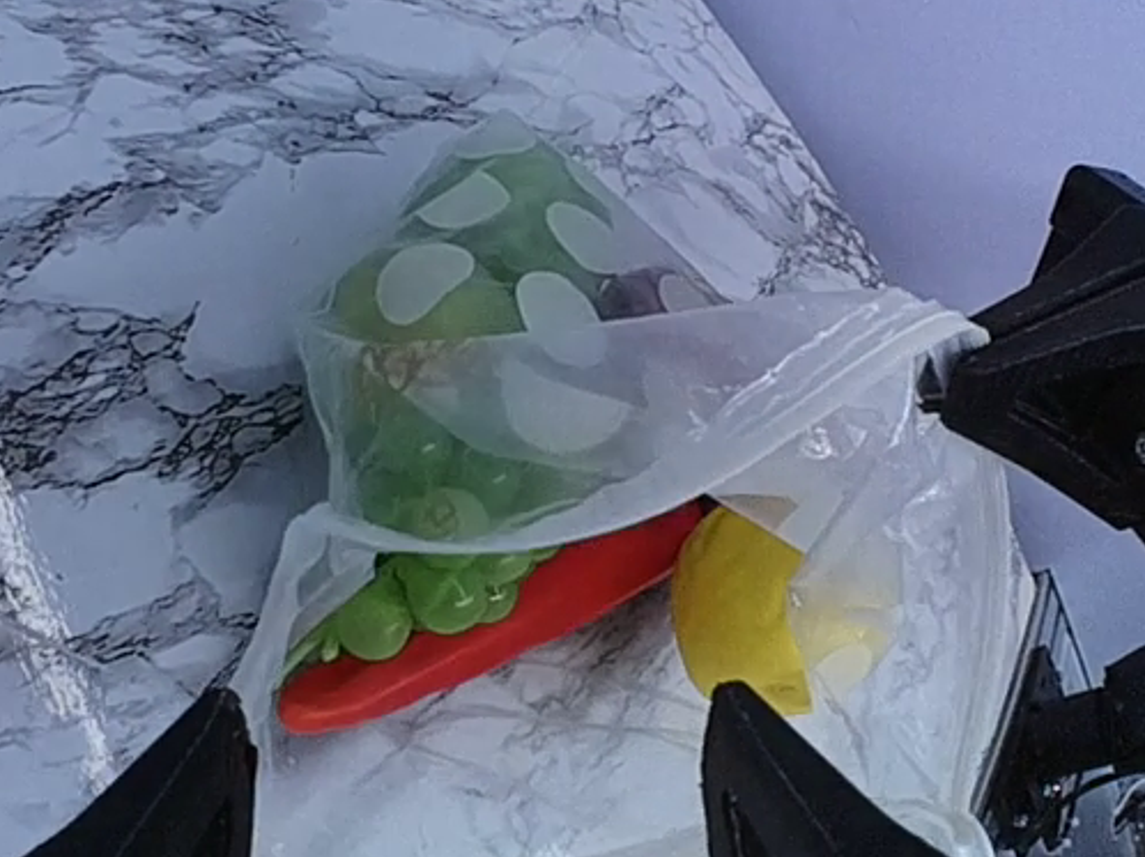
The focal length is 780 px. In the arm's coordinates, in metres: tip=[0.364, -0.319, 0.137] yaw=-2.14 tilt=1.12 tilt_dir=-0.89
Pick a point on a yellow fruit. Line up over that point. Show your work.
Yellow fruit: pixel (734, 573)
Spot straight below the gripper: (220, 746)
Gap right in the picture ≈ 0.131 m
Gap up in the picture ≈ 0.052 m
Picture right, in the arm's axes = (cos(yaw), sin(yaw)) = (cos(-2.14), sin(-2.14)) = (-0.539, -0.842)
Picture up, in the arm's axes = (-sin(yaw), cos(yaw)) = (0.842, -0.539)
Move = gap right · picture right + gap up · picture up = 0.131 · (-0.539, -0.842) + 0.052 · (0.842, -0.539) = (-0.027, -0.138) m
New position = tip + move = (0.364, -0.319) + (-0.027, -0.138) = (0.337, -0.457) m
Length of the move = √((-0.027)² + (-0.138)²) = 0.141 m
Lined up before moving (within 0.02 m)? 0.141 ≥ 0.02, so no
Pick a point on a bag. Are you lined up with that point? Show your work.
Bag: pixel (769, 407)
Spot straight below the gripper: (220, 746)
Gap right in the picture ≈ 0.037 m
Gap up in the picture ≈ 0.045 m
Picture right, in the arm's axes = (cos(yaw), sin(yaw)) = (cos(-2.14), sin(-2.14)) = (-0.539, -0.842)
Picture up, in the arm's axes = (-sin(yaw), cos(yaw)) = (0.842, -0.539)
Move = gap right · picture right + gap up · picture up = 0.037 · (-0.539, -0.842) + 0.045 · (0.842, -0.539) = (0.018, -0.055) m
New position = tip + move = (0.364, -0.319) + (0.018, -0.055) = (0.382, -0.374) m
Length of the move = √(0.018² + (-0.055)²) = 0.058 m
Lined up (within 0.02 m)? 0.058 ≥ 0.02, so no
